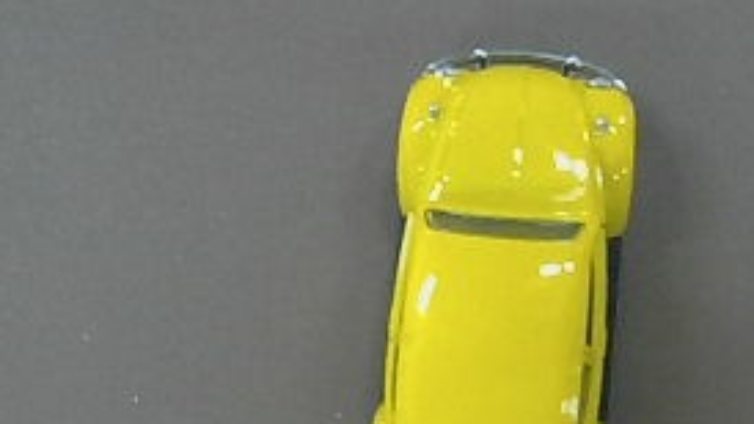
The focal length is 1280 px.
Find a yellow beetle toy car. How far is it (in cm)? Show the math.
Position in the image: (518, 141)
Edge pixels: (392, 322), (608, 344)
Apparent size = sqrt((608 - 392)^2 + (344 - 322)^2) = 217 px
True size: about 4.1 cm
Distance = focal length * true size / apparent size = 1280 * 4.1 / 217 = 24.2 cm
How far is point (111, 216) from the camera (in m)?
0.267
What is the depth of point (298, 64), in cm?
26.8
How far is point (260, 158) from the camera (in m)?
0.266
